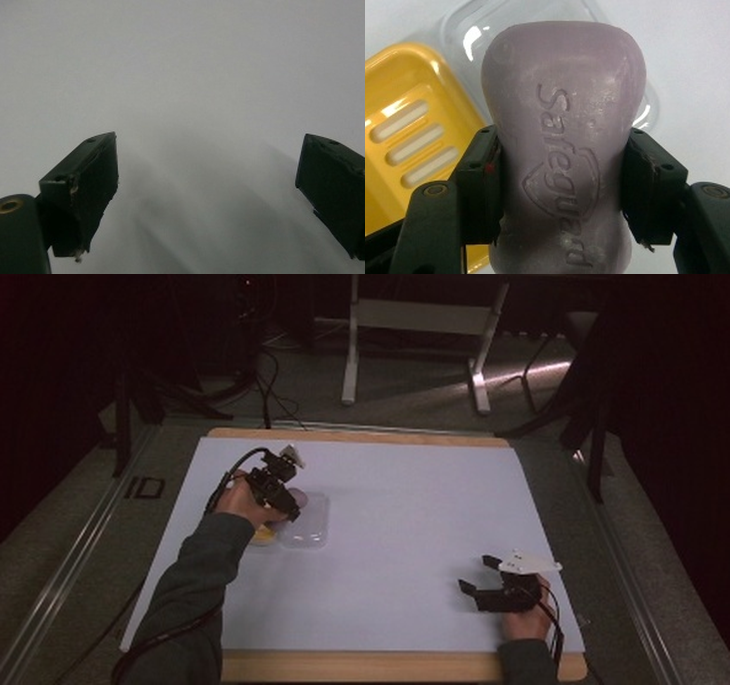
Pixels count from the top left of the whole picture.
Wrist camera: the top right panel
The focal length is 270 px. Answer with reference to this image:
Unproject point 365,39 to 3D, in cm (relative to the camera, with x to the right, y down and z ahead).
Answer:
(-11.8, -6.3, 16.6)

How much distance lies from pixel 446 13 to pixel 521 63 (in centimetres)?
13.1

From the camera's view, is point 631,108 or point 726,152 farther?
point 726,152

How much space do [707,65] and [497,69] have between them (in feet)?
0.566

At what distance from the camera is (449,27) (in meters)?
0.170

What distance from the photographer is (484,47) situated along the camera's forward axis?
0.564 ft

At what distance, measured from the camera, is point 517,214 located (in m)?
0.076

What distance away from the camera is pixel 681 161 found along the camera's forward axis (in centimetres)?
19.2

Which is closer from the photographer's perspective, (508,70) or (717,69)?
(508,70)

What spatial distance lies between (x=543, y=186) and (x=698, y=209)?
0.037m

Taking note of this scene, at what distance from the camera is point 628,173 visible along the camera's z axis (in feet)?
0.266

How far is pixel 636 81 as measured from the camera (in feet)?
0.245

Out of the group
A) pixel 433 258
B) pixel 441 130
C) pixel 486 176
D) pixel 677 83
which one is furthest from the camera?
pixel 677 83

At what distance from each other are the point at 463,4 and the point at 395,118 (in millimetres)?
85

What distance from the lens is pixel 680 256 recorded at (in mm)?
71

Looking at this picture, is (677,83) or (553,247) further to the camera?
(677,83)

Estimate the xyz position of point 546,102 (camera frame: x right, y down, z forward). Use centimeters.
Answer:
(0.0, -0.9, 6.8)

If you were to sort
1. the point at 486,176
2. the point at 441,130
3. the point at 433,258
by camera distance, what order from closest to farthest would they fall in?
the point at 433,258 < the point at 486,176 < the point at 441,130

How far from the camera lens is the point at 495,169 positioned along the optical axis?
0.076 m

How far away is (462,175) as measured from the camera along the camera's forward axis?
6.7 centimetres

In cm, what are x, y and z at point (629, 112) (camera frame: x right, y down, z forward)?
(2.3, -0.7, 7.6)

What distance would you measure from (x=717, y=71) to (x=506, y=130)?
0.178 metres
